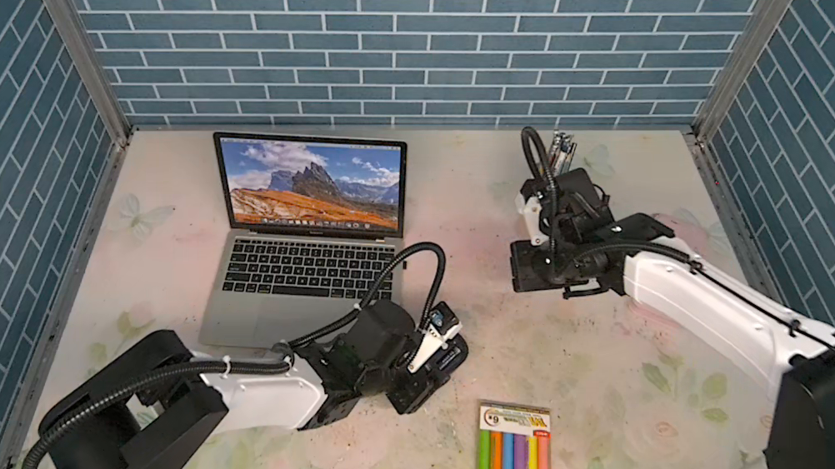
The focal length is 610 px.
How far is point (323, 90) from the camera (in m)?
1.201
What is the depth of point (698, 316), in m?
0.544
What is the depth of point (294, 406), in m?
0.612
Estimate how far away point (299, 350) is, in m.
0.675
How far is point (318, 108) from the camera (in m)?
1.243
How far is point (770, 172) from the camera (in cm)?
107.3
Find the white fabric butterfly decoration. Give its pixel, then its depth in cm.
(127, 204), 111.5 cm
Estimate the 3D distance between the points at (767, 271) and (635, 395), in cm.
39.5
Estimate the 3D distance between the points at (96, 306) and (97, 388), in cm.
56.0
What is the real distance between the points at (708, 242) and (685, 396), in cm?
29.0
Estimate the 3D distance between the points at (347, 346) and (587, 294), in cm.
28.1
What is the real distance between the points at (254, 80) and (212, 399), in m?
0.805
